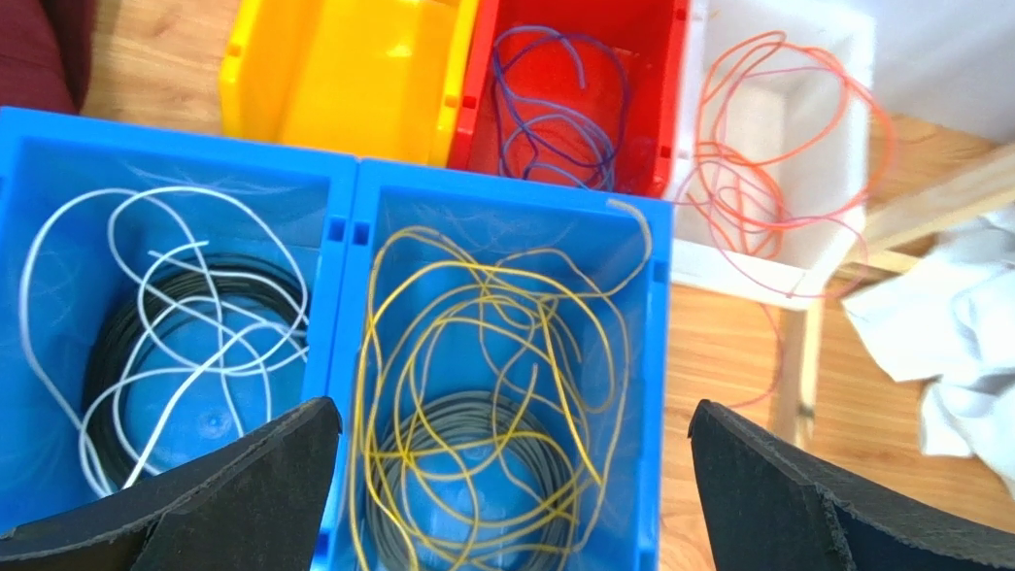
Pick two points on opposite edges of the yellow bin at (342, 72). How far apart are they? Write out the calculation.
Real size ≈ 12.1 cm
Edges: (228, 44), (463, 75)
Apparent size = sqrt((463 - 228)^2 + (75 - 44)^2) = 237 px
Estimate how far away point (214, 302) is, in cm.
36.3
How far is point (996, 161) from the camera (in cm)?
28.5
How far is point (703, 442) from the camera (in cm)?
14.2
